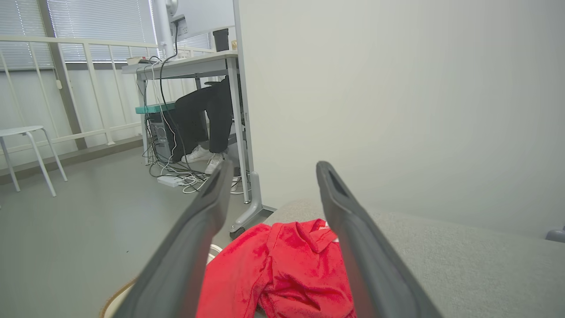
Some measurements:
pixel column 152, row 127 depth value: 1.779 metres.
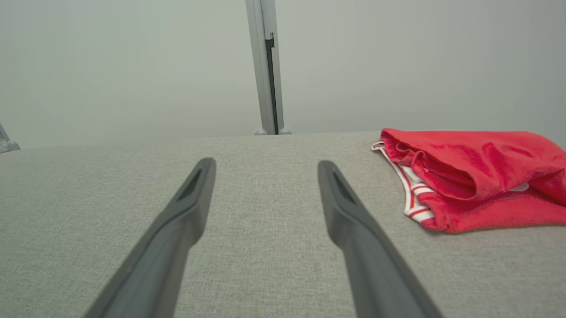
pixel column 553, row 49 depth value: 0.575 metres.
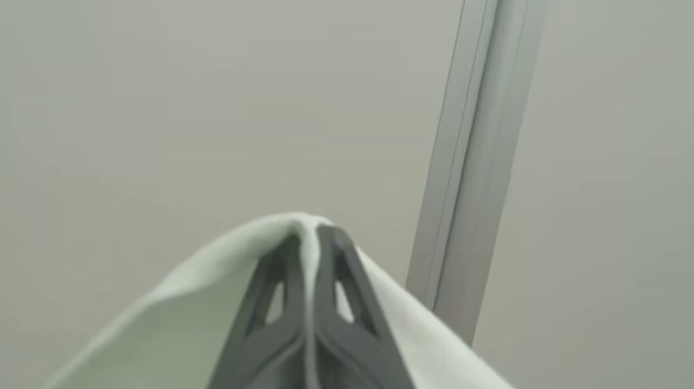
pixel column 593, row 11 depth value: 0.479 metres.
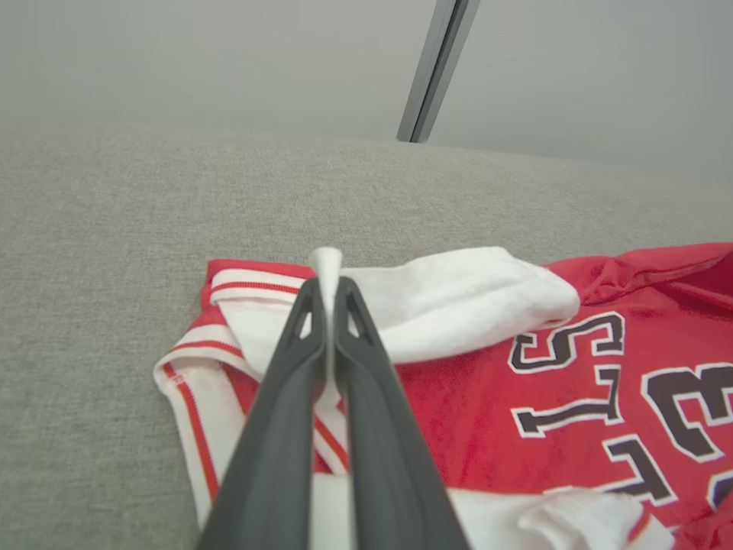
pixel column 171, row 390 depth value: 0.137 metres.
